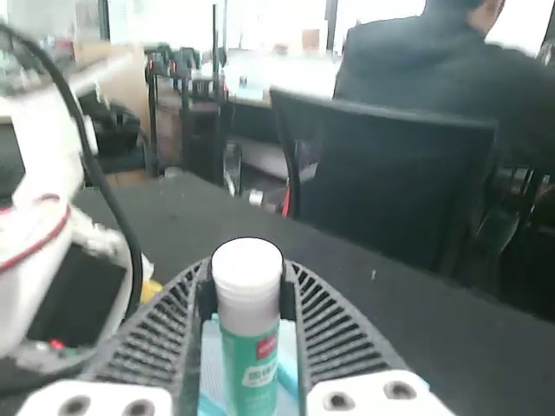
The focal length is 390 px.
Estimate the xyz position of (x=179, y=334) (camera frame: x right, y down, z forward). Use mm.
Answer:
(-22, 31, 93)

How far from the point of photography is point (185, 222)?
0.54 metres

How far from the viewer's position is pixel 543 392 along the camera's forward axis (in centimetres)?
31.9

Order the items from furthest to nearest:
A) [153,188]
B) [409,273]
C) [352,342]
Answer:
[153,188] → [409,273] → [352,342]

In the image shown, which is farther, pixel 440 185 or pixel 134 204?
pixel 440 185

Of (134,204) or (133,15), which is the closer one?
(134,204)

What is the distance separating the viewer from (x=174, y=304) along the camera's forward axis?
104mm

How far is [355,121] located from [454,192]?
236 mm

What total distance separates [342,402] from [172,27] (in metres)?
3.60

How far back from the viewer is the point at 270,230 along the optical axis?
1.763 feet

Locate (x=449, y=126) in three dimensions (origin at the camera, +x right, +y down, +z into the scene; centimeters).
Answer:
(31.6, -13.6, 70.4)

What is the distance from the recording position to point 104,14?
291.3cm

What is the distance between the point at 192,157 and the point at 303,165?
71.78 inches

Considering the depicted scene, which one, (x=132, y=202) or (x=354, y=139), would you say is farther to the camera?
(x=354, y=139)

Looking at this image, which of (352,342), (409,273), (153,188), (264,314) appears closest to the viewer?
(352,342)

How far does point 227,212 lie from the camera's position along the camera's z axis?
579 millimetres

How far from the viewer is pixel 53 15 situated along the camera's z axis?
2.75 metres

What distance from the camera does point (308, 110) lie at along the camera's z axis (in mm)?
839

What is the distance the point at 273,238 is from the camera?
51.7 cm

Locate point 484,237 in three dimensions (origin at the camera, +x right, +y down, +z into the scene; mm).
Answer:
(478, 80, 890)

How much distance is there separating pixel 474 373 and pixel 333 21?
3.06 metres

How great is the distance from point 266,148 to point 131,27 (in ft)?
4.69

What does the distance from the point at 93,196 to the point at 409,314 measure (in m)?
0.49
